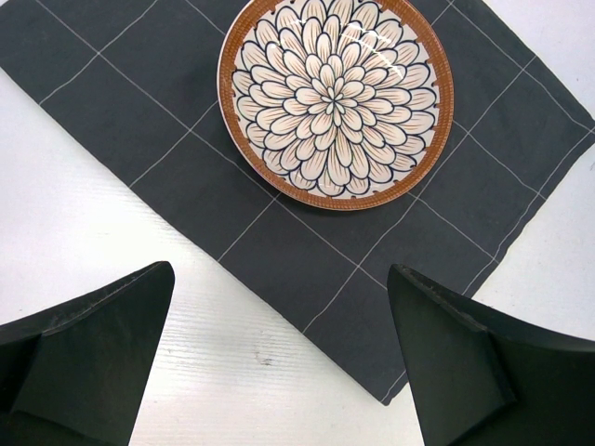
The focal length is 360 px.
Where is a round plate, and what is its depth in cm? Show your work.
Pixel: (336, 87)
Endpoints: (220, 104), (452, 104)
Apparent span = 452 − 220 = 232 px
Real span ≈ 20.2 cm
Depth = focal length × real span ÷ apparent span = 360 × 20.2 ÷ 232 = 31.3 cm
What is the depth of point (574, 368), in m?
0.051
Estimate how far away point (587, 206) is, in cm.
37.7
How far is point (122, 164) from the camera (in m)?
0.304
